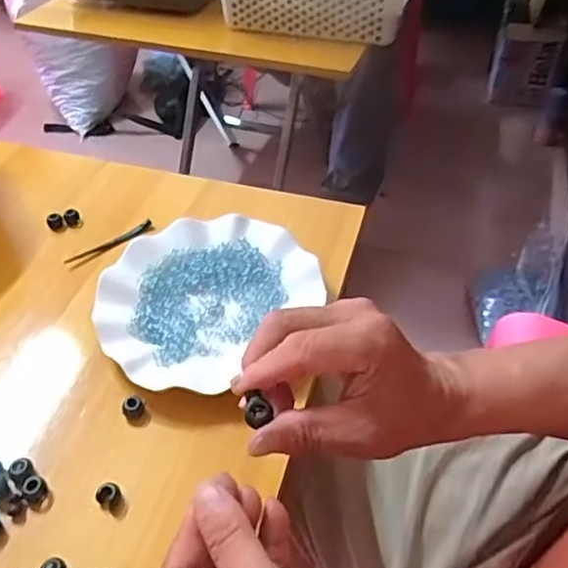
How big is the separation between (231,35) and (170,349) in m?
0.637

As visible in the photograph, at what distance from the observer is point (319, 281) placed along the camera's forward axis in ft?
1.657

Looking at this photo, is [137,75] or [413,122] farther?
[137,75]

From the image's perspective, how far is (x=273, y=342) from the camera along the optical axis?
0.332 m

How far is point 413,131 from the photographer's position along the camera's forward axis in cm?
157.5

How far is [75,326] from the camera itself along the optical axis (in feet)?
1.771

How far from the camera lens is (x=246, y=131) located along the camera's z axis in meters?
1.554

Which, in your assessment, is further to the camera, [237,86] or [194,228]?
[237,86]

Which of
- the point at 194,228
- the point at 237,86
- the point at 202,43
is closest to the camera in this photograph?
the point at 194,228

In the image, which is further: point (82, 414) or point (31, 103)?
point (31, 103)

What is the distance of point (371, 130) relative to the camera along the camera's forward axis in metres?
1.537

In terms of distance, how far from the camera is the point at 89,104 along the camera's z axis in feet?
5.343

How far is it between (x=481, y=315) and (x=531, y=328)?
633mm

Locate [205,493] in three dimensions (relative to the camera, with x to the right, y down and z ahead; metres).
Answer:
(-0.040, 0.101, 0.309)

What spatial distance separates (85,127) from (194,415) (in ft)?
4.657

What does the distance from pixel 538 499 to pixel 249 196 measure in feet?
1.213

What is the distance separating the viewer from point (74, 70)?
5.273ft

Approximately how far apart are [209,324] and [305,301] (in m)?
0.080

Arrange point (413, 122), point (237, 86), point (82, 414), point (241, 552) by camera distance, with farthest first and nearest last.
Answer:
point (237, 86) → point (413, 122) → point (82, 414) → point (241, 552)

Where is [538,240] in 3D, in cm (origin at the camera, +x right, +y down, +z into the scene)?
(46.2, -8.8, 113.0)

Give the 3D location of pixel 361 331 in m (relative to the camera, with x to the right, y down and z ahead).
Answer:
(0.039, 0.023, 0.319)

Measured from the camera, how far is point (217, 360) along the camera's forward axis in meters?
0.473

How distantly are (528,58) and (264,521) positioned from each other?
1703 millimetres
